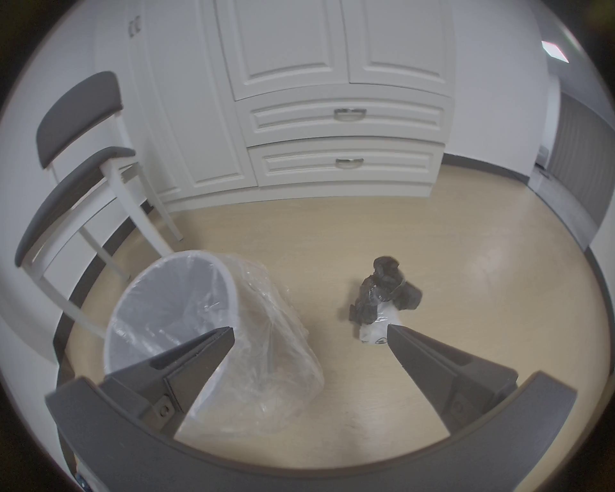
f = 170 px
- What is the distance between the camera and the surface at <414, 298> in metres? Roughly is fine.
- 0.22 meters
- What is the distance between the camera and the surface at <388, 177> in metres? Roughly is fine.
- 0.63 meters
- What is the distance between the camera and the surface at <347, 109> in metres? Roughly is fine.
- 0.45 meters
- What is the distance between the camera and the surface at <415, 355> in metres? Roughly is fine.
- 0.06 meters
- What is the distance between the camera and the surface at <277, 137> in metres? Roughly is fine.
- 0.55 meters
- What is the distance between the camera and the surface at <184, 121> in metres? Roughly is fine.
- 0.48 meters
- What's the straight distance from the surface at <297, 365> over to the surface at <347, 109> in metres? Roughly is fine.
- 0.68 meters
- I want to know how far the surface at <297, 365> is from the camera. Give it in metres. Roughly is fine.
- 0.17 meters
